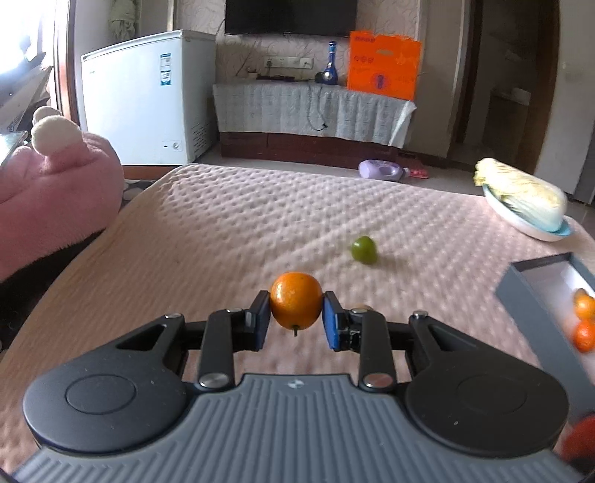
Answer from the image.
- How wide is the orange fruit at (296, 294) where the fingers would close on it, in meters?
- ~0.029 meters
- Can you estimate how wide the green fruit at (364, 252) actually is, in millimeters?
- ~26 millimeters
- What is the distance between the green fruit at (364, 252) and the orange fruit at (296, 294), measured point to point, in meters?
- ~0.153 meters
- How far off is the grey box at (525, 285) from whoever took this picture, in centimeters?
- ~19.7 centimeters
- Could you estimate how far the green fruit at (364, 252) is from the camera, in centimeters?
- ~27.5 centimeters
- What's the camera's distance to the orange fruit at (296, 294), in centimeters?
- ~13.8 centimeters
